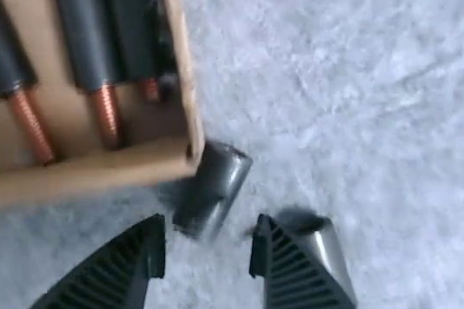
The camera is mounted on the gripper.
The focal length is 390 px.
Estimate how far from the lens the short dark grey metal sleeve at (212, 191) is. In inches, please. 5 in
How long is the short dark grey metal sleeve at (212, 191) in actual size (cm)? 3 cm
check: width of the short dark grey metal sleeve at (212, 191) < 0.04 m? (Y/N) Y
